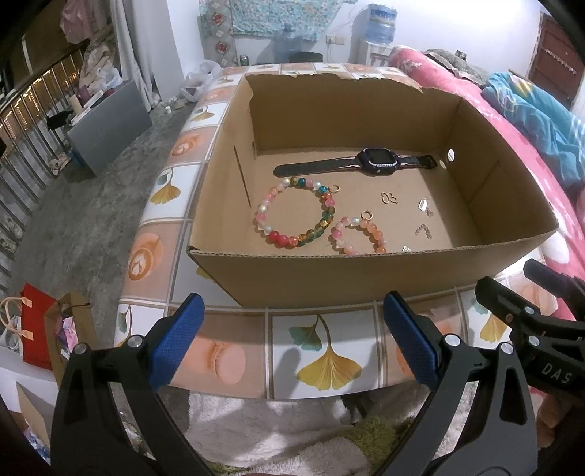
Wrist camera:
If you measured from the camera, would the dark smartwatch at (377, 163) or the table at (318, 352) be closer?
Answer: table
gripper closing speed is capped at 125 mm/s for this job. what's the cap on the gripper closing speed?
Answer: the closing speed is capped at 125 mm/s.
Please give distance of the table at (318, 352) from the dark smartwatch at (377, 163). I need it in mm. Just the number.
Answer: 224
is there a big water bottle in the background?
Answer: yes, there's a large blue one near the back wall.
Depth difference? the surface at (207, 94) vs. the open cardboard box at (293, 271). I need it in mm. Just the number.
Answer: 312
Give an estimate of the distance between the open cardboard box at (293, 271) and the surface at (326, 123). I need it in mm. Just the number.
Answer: 225
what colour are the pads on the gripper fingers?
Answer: dark blue
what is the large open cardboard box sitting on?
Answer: it's sitting on a surface with a tile pattern of leaves and circles.
